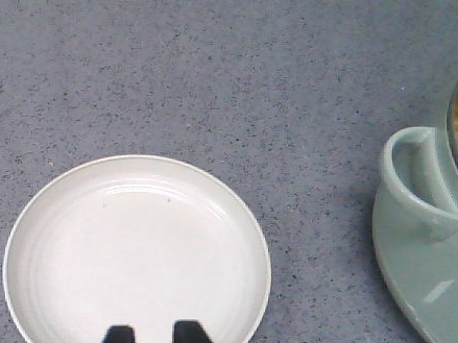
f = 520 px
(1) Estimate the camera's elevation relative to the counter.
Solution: 14.4 inches
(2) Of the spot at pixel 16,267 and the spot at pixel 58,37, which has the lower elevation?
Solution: the spot at pixel 58,37
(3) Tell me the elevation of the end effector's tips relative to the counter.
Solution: 9.7 inches
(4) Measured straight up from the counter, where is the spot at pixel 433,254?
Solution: 3.4 inches
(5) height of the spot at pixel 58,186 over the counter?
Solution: 1.1 inches
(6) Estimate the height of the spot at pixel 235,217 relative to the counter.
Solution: 0.9 inches
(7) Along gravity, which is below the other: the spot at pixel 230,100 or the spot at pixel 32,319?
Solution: the spot at pixel 230,100
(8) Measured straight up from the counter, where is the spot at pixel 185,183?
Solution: 0.8 inches
